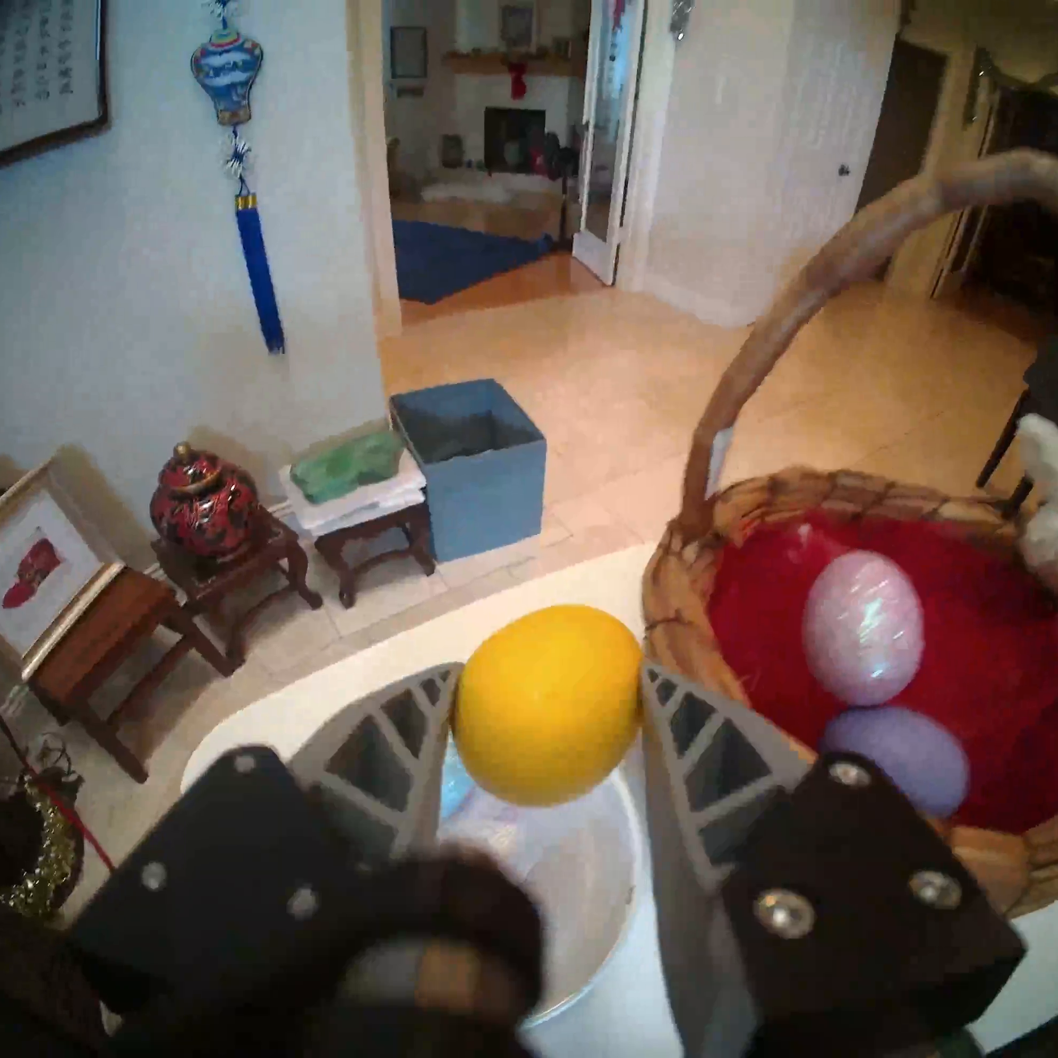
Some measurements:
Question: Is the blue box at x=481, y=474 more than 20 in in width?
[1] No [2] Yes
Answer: [1]

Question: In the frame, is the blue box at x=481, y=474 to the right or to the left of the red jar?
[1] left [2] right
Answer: [2]

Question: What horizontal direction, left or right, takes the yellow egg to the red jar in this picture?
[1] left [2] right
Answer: [1]

